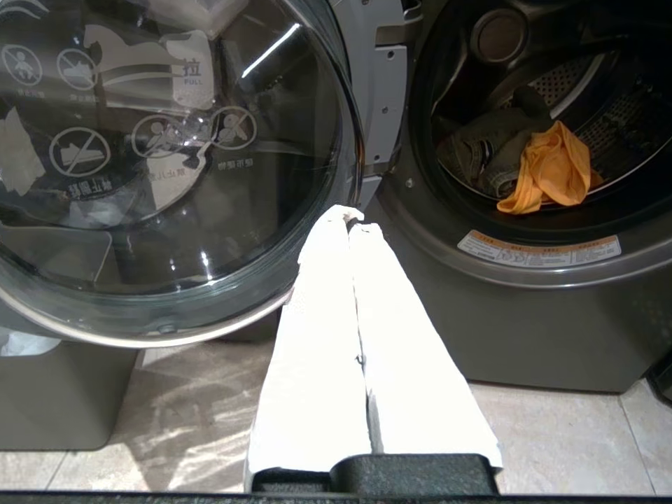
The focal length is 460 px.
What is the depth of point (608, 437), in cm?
85.2
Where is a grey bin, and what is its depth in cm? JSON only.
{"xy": [26, 401], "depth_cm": 68.5}
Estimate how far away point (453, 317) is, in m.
0.80
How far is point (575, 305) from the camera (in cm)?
74.3
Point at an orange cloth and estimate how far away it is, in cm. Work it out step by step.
Position in the image: (555, 179)
Edges: (515, 213), (581, 142)
Size in the image = √((581 - 515)² + (213 - 142)²) = 97 px
True size ≈ 15.7 cm
Distance = focal length × true size / size in the image = 460 × 15.7 / 97 = 74.5 cm
